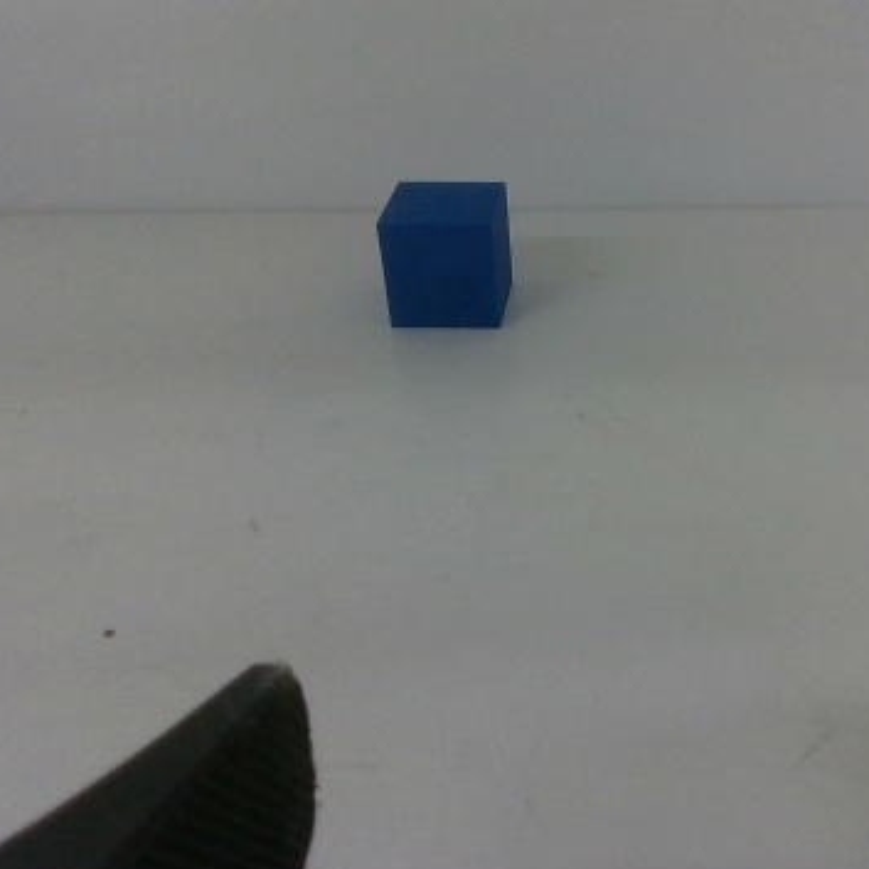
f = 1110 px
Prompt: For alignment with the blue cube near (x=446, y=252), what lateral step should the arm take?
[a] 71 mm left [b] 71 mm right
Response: a

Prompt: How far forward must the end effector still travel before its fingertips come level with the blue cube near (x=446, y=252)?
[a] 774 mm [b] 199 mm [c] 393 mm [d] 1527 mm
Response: c

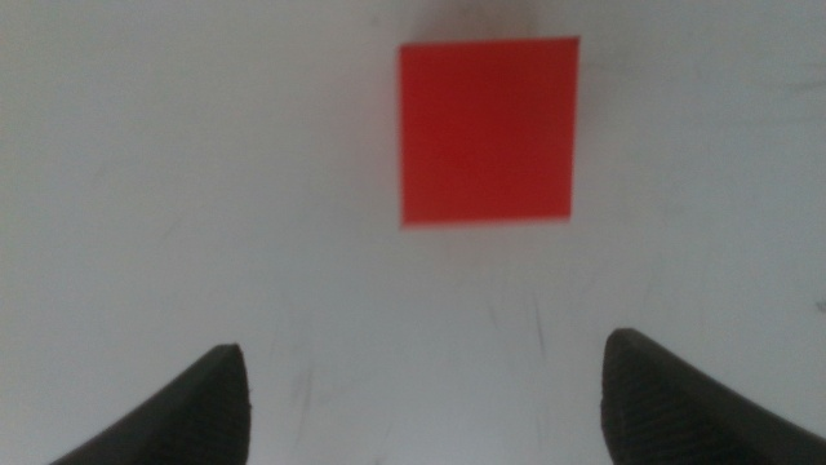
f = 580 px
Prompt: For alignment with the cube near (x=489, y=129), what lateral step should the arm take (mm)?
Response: 18 mm right

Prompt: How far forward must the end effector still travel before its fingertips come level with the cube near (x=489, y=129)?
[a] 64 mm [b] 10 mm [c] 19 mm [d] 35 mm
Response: a

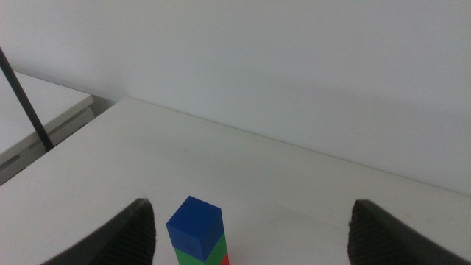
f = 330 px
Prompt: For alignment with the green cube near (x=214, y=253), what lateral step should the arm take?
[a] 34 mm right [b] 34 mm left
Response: b

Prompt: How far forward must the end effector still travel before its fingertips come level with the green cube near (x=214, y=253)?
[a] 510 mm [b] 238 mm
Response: b

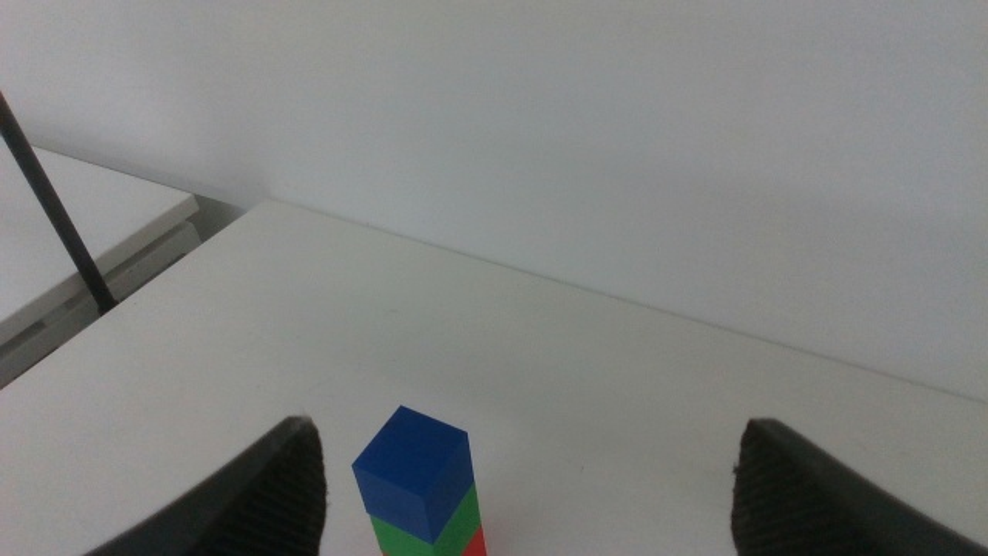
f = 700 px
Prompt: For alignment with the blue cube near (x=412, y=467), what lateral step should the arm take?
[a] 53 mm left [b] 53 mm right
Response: a

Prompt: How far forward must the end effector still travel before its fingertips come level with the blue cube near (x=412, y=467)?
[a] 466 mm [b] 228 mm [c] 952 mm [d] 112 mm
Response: b

